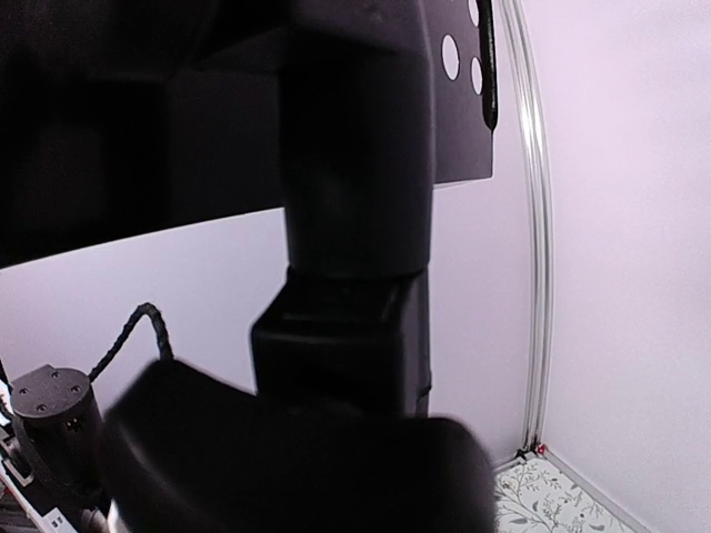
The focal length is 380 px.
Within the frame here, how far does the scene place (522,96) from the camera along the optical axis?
22.48 inches

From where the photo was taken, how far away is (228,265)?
20.00 inches

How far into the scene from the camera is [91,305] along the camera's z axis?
463mm

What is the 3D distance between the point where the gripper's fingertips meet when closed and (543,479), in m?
0.68

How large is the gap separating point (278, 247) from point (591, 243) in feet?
1.57

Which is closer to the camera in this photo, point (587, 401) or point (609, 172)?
point (609, 172)

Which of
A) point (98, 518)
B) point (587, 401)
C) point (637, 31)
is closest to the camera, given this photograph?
point (98, 518)

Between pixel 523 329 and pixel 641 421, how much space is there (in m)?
0.28

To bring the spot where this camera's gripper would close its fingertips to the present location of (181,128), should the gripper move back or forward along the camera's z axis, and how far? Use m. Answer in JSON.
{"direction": "back", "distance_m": 0.034}

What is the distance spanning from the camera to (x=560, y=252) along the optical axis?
591mm

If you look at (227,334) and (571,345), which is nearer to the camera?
(227,334)

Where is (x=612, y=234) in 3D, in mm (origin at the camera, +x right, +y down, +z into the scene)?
(376, -44, 469)

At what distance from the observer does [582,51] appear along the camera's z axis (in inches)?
17.22

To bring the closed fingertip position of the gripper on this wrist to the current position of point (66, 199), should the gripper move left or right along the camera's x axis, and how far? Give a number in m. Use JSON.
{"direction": "left", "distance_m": 0.048}

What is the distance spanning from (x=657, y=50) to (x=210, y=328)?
71.8 centimetres

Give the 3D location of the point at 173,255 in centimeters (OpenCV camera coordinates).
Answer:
(-25.6, -1.2, 48.7)

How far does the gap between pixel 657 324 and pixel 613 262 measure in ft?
0.38

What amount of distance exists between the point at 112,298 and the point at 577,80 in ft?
2.52

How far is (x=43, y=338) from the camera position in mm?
447

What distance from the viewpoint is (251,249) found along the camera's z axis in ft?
1.68

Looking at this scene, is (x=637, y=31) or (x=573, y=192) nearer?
(x=637, y=31)

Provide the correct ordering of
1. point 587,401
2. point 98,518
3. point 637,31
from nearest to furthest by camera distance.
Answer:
1. point 98,518
2. point 637,31
3. point 587,401

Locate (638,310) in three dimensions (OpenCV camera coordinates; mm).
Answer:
(402, 65, 435)

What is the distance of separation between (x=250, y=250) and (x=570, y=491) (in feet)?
2.21

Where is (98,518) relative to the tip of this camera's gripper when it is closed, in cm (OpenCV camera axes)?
(-16.3, 10.6, 6.7)

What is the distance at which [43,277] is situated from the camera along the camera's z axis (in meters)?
0.44

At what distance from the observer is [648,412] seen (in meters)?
0.41
